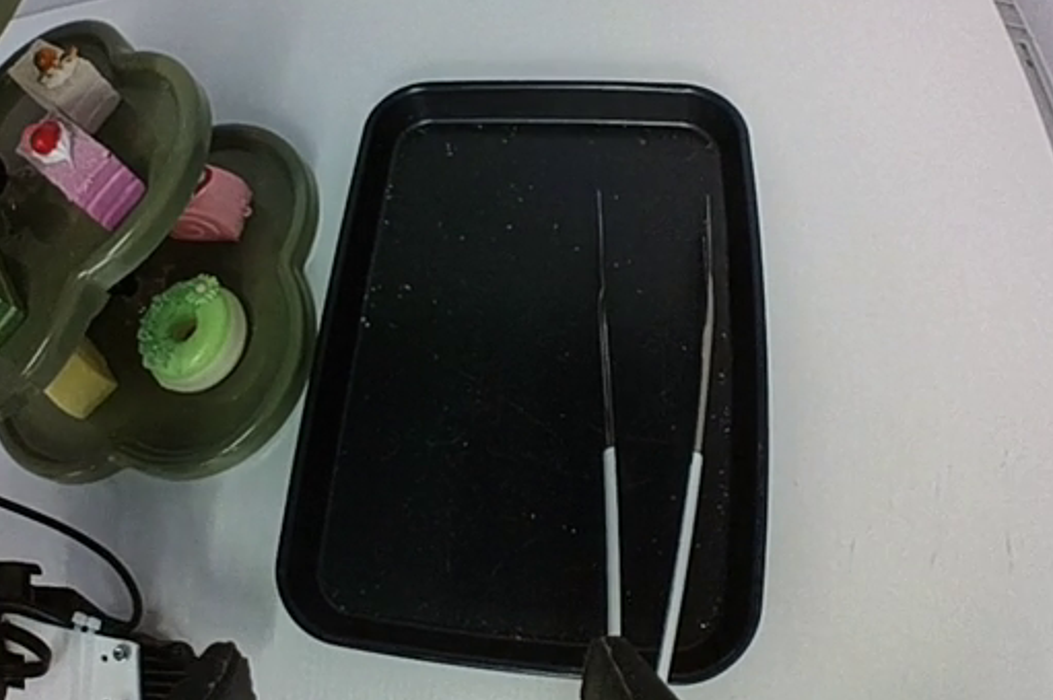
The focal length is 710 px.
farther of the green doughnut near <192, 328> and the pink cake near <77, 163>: The green doughnut.
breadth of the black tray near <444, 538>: 240 mm.
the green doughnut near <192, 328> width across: 67 mm.
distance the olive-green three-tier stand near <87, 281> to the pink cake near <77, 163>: 53 mm.
